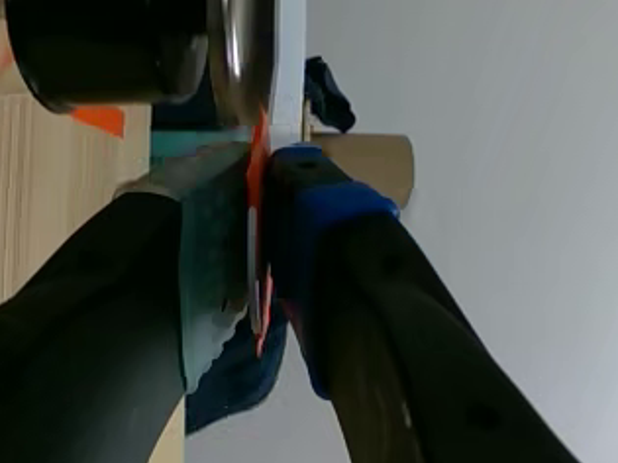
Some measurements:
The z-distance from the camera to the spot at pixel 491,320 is 54.8 inches.
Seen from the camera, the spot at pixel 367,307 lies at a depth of 3.3 inches.
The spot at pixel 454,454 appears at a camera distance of 2.5 inches.
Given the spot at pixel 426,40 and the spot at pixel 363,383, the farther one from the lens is the spot at pixel 426,40.
